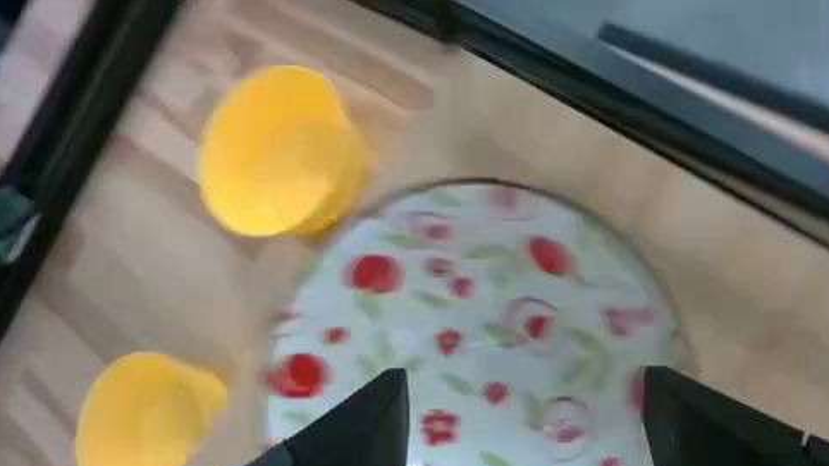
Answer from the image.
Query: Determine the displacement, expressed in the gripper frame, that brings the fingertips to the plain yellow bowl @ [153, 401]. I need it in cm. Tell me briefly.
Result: Should be 26.0 centimeters left, 15.9 centimeters down and 26.8 centimeters forward.
